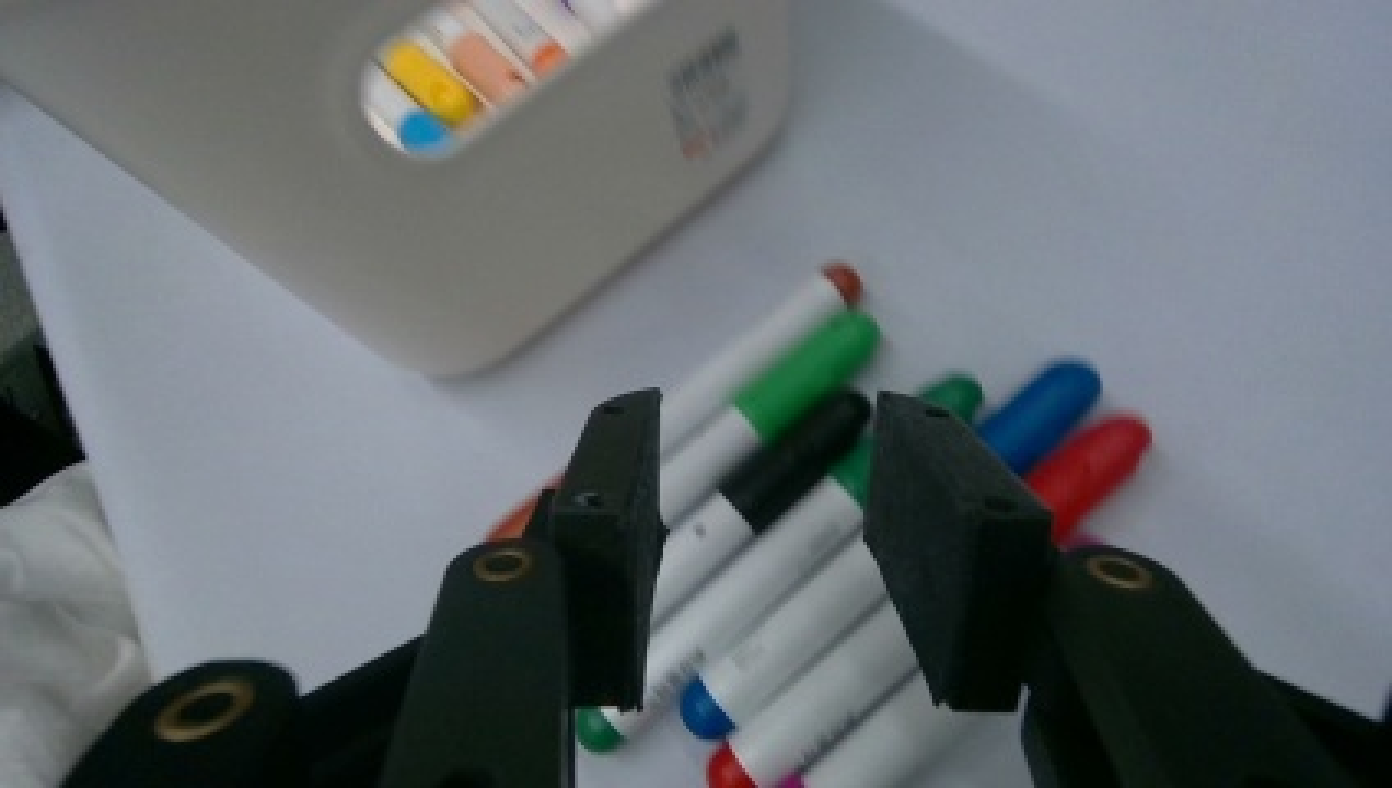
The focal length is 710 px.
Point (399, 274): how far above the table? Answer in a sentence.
Relative to the table, the height of point (399, 274) is 2.4 inches.
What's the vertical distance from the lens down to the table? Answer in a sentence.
The lens's height over the table is 7.5 inches.
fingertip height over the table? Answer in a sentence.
The tool tip's height over the table is 3.3 inches.
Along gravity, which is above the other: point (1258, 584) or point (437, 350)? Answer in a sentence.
The one that's higher is point (437, 350).
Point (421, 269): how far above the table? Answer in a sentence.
Measured up from the table, point (421, 269) is at 2.3 inches.
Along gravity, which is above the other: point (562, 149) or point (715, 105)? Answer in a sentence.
Of point (562, 149) and point (715, 105), point (562, 149) is higher.
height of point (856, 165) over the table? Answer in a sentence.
Point (856, 165) is 0.0 inches above the table.
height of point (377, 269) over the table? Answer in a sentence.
Relative to the table, the height of point (377, 269) is 2.6 inches.
